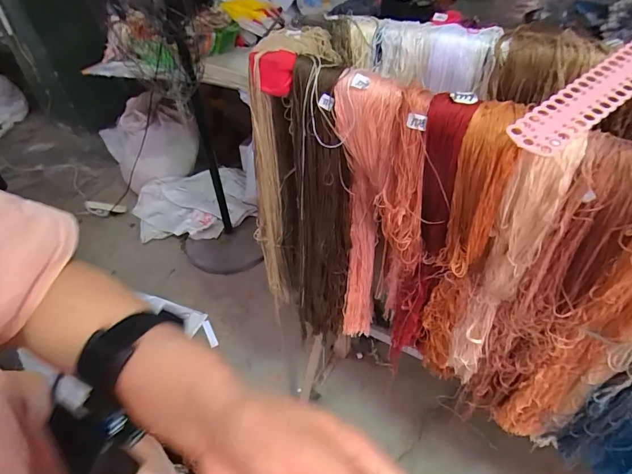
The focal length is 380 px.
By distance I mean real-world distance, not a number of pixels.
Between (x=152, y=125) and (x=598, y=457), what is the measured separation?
7.181 ft

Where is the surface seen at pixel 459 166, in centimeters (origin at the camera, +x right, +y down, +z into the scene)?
(18.0, -8.9, 48.3)

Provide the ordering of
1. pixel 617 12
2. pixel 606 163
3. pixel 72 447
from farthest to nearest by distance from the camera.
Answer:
pixel 617 12, pixel 606 163, pixel 72 447

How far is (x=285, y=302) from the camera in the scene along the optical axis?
0.94m

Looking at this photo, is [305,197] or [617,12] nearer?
[305,197]

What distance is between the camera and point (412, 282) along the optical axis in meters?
0.72

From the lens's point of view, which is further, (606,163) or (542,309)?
(542,309)

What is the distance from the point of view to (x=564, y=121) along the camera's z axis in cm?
41.4

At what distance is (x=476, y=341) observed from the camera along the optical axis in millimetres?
644

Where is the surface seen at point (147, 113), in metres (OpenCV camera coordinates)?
(-0.878, -0.644, 2.006)

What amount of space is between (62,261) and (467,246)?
0.47 m

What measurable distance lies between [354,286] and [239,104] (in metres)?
1.68

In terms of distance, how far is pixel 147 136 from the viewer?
81.10 inches

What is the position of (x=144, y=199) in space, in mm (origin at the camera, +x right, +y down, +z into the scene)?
(-915, -199, 2055)

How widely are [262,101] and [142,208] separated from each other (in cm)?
166.6

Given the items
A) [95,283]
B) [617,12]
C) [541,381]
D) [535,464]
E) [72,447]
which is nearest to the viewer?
[72,447]

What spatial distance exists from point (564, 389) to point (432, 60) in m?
0.56

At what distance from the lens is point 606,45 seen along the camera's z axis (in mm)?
484

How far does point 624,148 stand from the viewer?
0.41m

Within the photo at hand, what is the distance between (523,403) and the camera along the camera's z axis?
0.67 meters

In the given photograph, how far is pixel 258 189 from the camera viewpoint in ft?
2.43

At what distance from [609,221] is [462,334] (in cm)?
32.3
